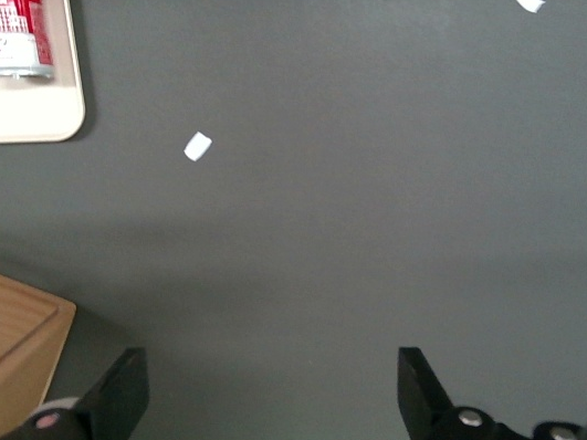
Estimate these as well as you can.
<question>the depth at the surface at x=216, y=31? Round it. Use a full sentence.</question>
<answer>The surface at x=216, y=31 is at a depth of 43 cm.</answer>
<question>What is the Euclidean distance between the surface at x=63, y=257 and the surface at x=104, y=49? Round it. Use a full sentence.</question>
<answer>Measured point to point, the surface at x=63, y=257 and the surface at x=104, y=49 are 23 cm apart.</answer>
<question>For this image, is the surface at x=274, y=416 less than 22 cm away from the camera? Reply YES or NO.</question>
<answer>NO</answer>
